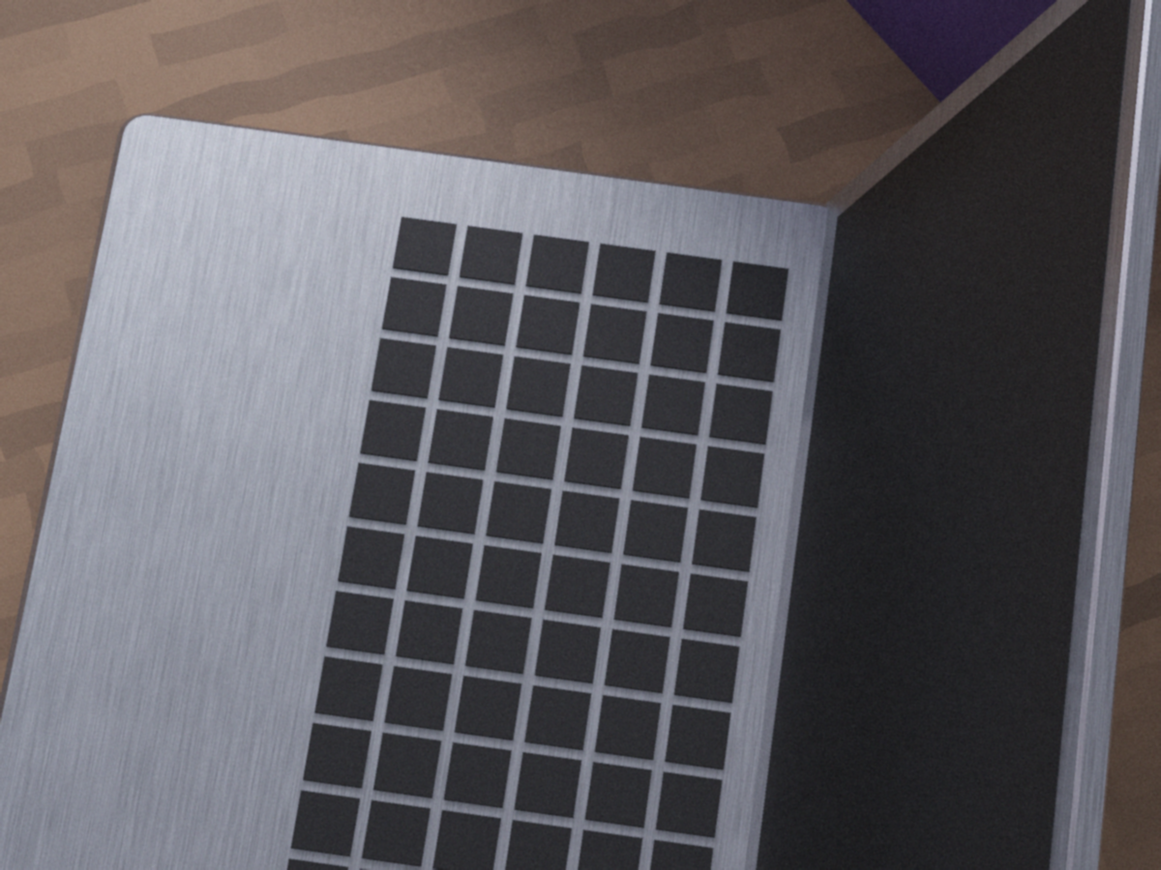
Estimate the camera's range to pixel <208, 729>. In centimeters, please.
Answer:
98.1 cm
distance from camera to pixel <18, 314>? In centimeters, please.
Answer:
103.8 cm
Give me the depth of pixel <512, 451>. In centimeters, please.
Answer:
101.1 cm
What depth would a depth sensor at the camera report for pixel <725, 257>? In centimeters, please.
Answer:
103.6 cm
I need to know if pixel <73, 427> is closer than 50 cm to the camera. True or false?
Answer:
false
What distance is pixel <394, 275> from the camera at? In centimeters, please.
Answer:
103.2 cm
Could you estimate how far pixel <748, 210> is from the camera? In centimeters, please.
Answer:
104.2 cm
